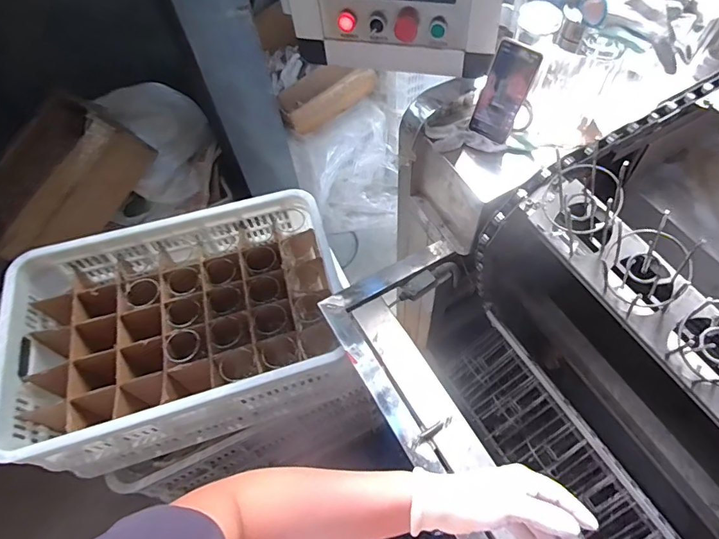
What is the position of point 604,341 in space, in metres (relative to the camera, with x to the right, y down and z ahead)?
(0.895, 0.264, 1.562)

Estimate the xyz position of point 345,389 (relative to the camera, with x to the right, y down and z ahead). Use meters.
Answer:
(-0.033, 0.303, 1.142)

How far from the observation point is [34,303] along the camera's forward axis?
3.350 feet

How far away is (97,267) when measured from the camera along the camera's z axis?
1.08 metres

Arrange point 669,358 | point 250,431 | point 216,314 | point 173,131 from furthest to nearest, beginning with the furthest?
point 173,131, point 250,431, point 216,314, point 669,358

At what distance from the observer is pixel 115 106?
5.666 feet

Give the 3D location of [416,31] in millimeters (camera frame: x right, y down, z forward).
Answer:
(99, -408, 766)

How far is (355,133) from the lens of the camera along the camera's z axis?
6.184ft

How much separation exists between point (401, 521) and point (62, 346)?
0.85m

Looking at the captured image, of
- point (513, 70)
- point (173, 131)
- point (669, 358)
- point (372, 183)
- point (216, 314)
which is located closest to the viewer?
point (669, 358)

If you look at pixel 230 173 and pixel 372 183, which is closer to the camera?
pixel 230 173

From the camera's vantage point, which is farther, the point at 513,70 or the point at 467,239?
the point at 467,239

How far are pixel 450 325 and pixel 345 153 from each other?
804 millimetres

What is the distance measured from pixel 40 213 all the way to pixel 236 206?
33.78 inches

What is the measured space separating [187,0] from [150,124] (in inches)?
29.93

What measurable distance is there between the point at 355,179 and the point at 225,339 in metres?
1.17

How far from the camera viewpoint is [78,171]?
1.49m

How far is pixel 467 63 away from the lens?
785 millimetres

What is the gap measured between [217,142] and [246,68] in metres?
0.64

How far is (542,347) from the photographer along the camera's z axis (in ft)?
5.16

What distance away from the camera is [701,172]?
2.960ft

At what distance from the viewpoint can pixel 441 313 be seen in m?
1.29

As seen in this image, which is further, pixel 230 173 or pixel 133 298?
pixel 230 173
